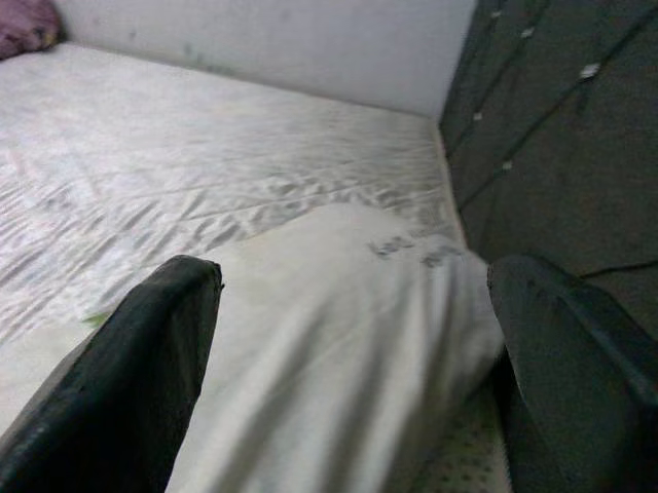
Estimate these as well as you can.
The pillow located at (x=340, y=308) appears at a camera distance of 38 cm.
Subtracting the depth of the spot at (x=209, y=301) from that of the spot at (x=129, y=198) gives 63 cm.
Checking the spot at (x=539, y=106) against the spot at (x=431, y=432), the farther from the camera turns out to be the spot at (x=539, y=106).
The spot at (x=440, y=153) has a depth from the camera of 107 cm.
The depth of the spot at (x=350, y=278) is 41 cm.
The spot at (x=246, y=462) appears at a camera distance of 26 cm.
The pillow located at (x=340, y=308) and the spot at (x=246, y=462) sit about 15 cm from each other.
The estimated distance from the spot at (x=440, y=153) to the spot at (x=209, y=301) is 105 cm.
